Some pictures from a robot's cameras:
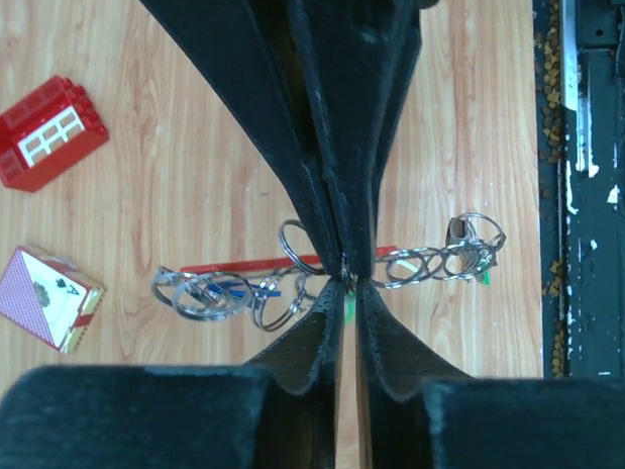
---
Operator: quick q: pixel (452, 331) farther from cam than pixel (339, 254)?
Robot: Yep
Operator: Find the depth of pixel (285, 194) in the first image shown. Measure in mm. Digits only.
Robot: 403
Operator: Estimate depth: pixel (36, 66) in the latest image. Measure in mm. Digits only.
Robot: 473
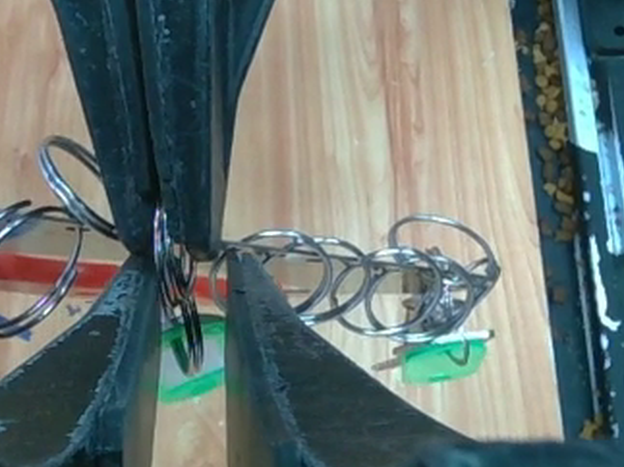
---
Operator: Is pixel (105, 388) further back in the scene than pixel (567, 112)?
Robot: Nope
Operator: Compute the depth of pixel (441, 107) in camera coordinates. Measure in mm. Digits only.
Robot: 442
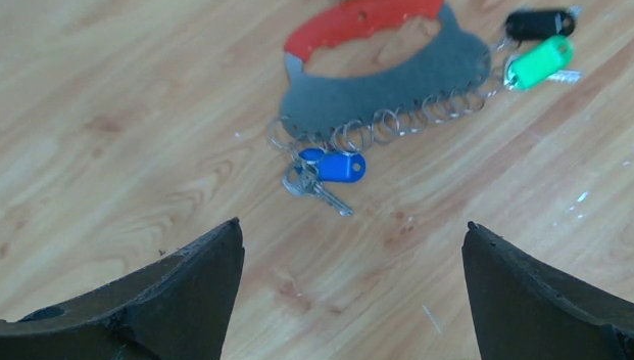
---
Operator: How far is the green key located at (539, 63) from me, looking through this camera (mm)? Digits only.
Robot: 289
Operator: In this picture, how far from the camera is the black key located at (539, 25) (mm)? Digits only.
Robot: 291
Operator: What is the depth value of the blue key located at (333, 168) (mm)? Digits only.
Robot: 306
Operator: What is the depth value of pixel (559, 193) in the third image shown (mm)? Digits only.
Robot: 287
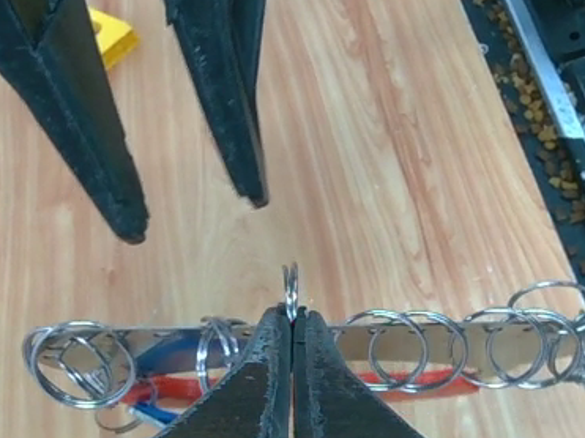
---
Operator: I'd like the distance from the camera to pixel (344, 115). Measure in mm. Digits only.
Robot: 437
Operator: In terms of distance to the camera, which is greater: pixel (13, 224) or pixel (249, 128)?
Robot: pixel (13, 224)
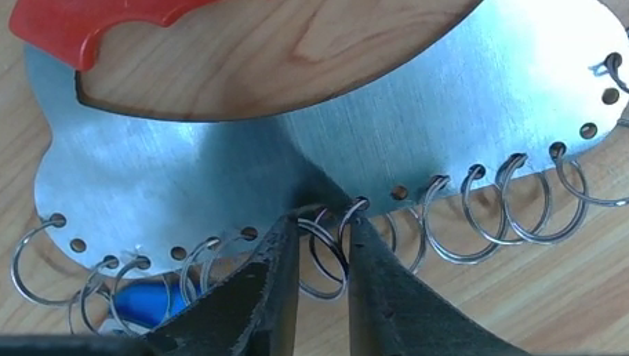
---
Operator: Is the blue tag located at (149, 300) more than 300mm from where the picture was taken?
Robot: Nope
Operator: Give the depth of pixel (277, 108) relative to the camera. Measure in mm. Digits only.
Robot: 147
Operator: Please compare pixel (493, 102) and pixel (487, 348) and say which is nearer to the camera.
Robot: pixel (487, 348)
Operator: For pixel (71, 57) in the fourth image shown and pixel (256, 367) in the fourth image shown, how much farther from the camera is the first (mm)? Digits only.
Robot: 38
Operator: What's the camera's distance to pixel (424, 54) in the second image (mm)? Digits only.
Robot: 451
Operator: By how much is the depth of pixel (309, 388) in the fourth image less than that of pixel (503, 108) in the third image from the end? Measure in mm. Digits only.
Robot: 197
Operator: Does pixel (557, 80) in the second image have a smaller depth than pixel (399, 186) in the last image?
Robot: Nope
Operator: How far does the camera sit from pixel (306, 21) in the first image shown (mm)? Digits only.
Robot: 77
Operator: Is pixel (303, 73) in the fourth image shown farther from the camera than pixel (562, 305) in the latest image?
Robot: Yep
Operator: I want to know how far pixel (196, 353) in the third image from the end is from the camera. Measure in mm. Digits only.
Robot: 105
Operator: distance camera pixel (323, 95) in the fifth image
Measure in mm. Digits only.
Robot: 145
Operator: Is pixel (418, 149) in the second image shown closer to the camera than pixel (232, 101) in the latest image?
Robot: Nope
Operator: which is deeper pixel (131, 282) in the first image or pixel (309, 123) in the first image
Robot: pixel (131, 282) in the first image
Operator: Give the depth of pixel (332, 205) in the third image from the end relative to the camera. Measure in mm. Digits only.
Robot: 306
